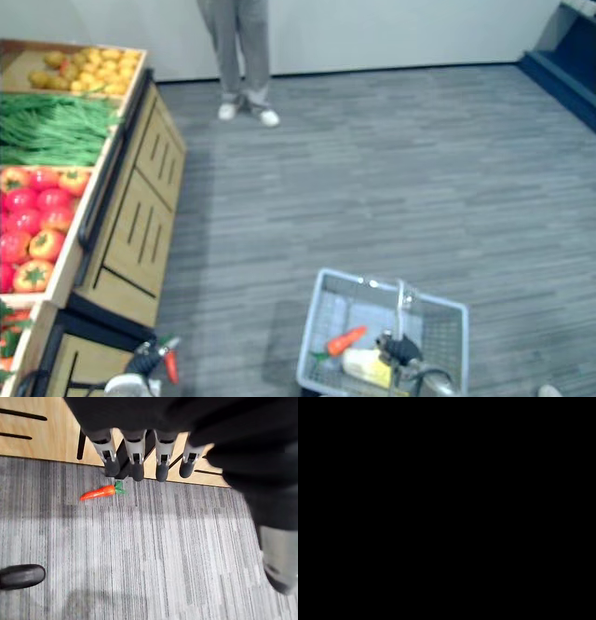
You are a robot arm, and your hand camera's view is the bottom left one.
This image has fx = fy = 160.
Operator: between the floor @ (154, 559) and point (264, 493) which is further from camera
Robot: floor @ (154, 559)
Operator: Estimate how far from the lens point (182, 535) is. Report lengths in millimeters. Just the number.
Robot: 776
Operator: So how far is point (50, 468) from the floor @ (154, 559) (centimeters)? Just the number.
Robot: 55.0
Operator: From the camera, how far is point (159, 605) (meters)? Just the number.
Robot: 0.656
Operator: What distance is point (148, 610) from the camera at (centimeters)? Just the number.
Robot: 63.4
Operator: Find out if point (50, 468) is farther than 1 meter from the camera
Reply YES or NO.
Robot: NO
